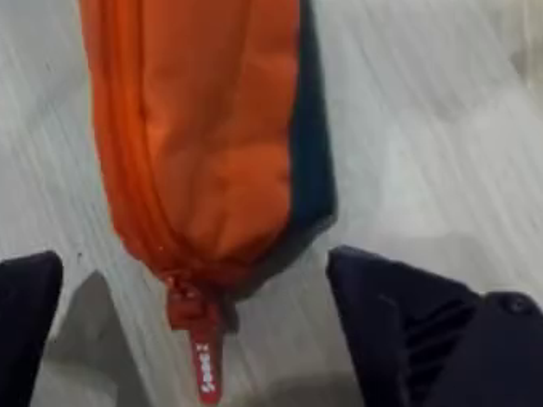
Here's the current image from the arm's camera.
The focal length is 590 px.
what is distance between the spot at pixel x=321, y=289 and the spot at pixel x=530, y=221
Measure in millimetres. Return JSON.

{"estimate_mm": 76}

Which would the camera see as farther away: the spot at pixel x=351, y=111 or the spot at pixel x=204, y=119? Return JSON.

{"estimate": "spot at pixel x=351, y=111"}

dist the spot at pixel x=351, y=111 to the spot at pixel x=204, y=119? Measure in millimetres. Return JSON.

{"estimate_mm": 82}

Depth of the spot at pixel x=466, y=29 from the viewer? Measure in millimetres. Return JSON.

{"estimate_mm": 232}

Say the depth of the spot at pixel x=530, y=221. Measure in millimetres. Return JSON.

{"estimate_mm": 218}

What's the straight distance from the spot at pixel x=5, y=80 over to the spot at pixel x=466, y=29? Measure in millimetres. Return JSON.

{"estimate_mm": 189}

